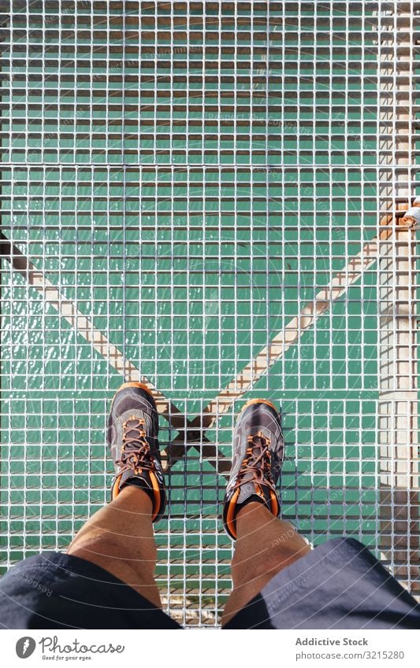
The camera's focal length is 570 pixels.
What's the z-distance of the shoe with orange laces near x=136, y=444 from the camera? (in millimeters) Leave out the unit. 1134
i need the depth for the spot at x=52, y=301
(in millimeters) Leave out the unit. 1142
How far away does the spot at x=39, y=177 sit from the point where this was shot? (in millimeters) Leave out the unit. 1154
How far is the spot at x=405, y=477 from where the picture was taken? (in millimeters) Leave out the unit. 1126
Estimate the distance from the camera to the spot at x=383, y=282. (in millimeters) Leave out the unit. 1153
Report the point-to-point distance between the shoe with orange laces near x=136, y=444 and the spot at x=383, y=282. (in millimeters) Leave out the unit. 595
Compute the norm of the vector from the spot at x=39, y=177 to the spot at x=405, y=477. (in millimeters) Leave out the unit. 949
